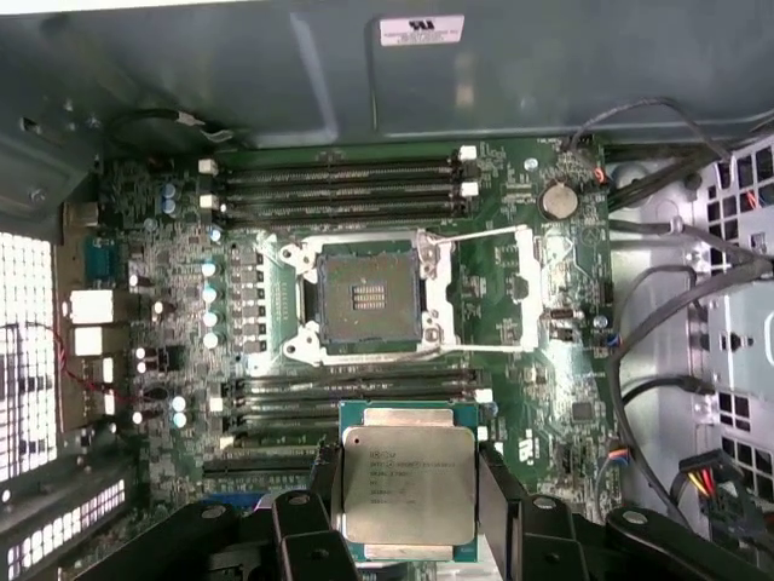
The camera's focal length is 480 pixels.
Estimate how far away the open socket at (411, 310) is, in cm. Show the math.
Actual size ≈ 7.7 cm
Opposite edges: (407, 230), (414, 360)
Size in pixels = √((414 - 407)² + (360 - 230)²) = 130 px
Distance = focal length × actual size / size in pixels = 480 × 7.7 / 130 = 28.4 cm
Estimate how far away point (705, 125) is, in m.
0.277
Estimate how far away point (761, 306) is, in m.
0.199
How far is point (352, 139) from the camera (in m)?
0.282
